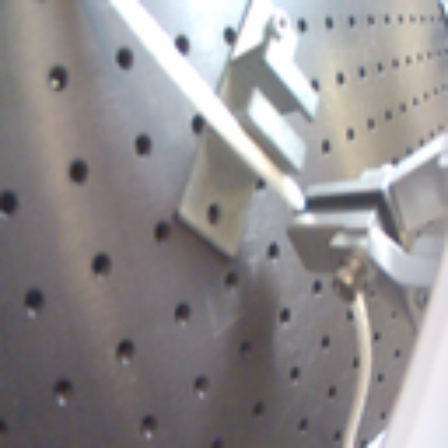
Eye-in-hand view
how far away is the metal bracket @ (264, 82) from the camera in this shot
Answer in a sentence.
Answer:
I'd say 0.134 m.
